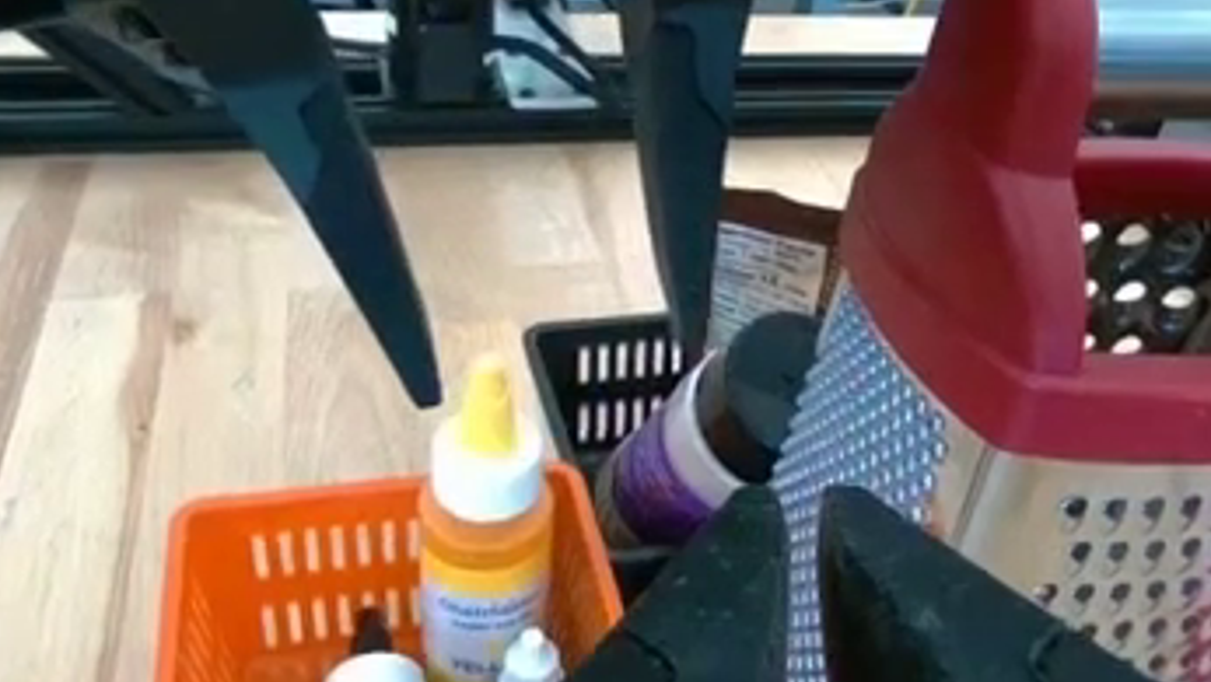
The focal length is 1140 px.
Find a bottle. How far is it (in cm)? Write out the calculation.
Location: (488, 508)
Edge pixels: (425, 536), (551, 536)
Size in pixels = 551 - 425 = 126 px
Real size ≈ 3.1 cm
Distance = focal length · real size / size in pixels = 1140 · 3.1 / 126 = 28.0 cm
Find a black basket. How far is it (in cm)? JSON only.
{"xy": [603, 361], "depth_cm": 40.3}
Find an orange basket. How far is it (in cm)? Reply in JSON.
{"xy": [295, 557], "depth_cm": 32.1}
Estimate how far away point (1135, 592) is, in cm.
19.8
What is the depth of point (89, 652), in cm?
33.1
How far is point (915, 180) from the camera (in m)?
0.190
